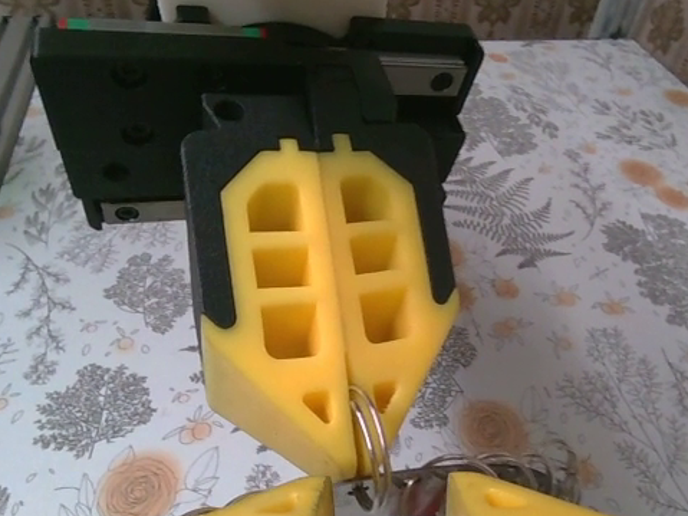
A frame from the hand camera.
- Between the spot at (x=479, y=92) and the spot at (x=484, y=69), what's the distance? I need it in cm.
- 5.6 cm
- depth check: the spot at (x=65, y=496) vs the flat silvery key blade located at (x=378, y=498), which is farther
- the spot at (x=65, y=496)
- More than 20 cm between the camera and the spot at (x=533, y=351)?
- yes
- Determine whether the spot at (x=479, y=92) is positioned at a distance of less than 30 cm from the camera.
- no
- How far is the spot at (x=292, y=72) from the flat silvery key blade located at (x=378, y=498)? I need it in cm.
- 9.0 cm
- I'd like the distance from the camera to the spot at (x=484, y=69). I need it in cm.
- 64.1 cm
